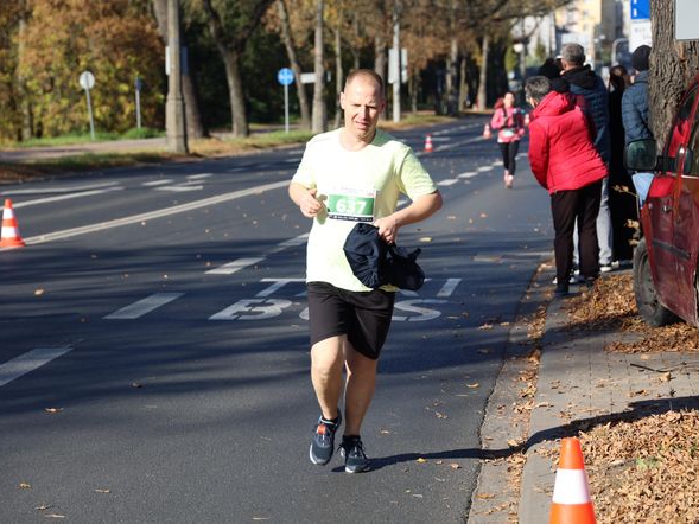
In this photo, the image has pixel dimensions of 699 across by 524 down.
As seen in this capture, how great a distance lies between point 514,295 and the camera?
12.6 metres

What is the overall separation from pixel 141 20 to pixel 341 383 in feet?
192

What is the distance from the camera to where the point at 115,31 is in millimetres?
60613

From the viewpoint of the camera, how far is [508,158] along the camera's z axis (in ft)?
88.2

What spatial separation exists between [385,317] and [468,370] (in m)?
2.80

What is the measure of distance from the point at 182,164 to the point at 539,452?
106 ft

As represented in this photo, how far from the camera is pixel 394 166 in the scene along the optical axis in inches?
248

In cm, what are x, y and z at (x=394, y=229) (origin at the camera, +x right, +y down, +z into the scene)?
(19, -14, 621)

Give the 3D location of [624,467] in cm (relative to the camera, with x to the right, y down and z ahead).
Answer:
(111, 83, 602)

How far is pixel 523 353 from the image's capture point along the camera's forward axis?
9764 mm

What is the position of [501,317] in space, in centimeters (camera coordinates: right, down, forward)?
(116, 42, 1143)

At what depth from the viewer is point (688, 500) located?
17.5 feet

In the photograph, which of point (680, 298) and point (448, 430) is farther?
point (680, 298)

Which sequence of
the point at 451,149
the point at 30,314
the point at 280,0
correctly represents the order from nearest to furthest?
the point at 30,314, the point at 451,149, the point at 280,0

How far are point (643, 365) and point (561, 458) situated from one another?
13.5 ft

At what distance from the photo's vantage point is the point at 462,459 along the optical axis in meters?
6.85

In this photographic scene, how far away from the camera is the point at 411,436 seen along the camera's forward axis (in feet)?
24.0

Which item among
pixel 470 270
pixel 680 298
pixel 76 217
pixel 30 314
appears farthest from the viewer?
pixel 76 217

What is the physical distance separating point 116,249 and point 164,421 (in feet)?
30.1

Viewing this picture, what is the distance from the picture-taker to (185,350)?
9824 mm

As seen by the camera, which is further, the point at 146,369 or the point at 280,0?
the point at 280,0

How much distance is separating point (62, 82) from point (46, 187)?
35.0m

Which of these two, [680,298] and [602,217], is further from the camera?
[602,217]
